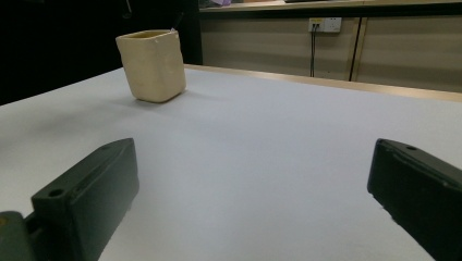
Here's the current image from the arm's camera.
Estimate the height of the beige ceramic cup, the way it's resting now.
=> about 108 mm
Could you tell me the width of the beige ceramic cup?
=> about 98 mm
